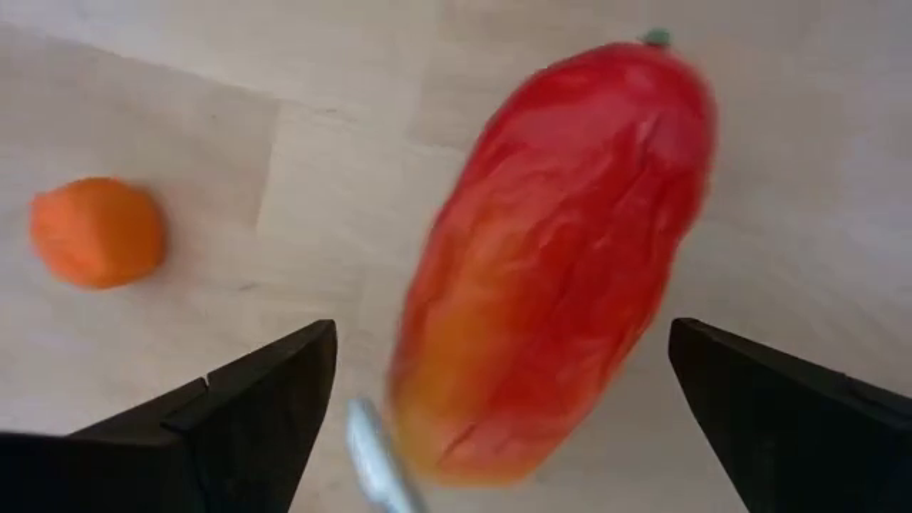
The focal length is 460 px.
Question: Camera view: the elongated red-yellow fruit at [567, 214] left or right of the gripper?
Answer: right

Question: Would you say the end effector should go up or down, in its camera view, to point directly at the elongated red-yellow fruit?
Answer: up

